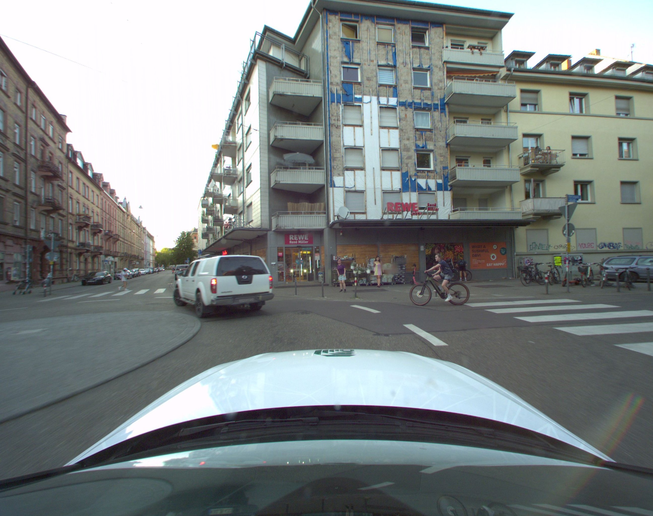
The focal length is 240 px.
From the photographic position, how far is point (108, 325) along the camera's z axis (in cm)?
591

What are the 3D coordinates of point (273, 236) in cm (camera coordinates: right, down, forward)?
(-366, -125, 1550)

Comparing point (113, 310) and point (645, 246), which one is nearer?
point (113, 310)

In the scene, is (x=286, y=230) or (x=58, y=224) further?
(x=58, y=224)

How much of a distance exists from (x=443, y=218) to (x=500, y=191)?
5162mm

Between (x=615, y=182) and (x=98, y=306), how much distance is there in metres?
32.0

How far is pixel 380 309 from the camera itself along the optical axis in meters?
7.55

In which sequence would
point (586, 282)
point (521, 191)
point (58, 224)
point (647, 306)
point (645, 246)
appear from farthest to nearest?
point (58, 224) > point (645, 246) > point (521, 191) > point (586, 282) > point (647, 306)

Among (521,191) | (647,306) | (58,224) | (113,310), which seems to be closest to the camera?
(647,306)

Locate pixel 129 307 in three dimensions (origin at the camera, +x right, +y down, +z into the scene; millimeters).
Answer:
(-7837, 1929, 9486)

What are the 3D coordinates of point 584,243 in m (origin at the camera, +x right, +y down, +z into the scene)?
(18.06, -0.94, 17.41)

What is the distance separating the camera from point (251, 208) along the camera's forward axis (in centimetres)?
1740

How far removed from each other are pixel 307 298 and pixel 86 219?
40532 mm

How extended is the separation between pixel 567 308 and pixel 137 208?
35.5 metres

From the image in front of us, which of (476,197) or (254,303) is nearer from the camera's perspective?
(254,303)

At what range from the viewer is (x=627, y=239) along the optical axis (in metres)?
17.9

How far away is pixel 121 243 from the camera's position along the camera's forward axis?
58.7 m

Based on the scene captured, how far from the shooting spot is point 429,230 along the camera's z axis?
15.6 metres

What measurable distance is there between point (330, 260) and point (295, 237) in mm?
2815

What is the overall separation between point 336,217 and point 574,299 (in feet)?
36.5

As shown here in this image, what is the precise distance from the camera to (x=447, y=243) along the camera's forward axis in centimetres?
1592

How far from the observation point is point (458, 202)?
1769 centimetres

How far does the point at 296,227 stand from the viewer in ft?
49.0
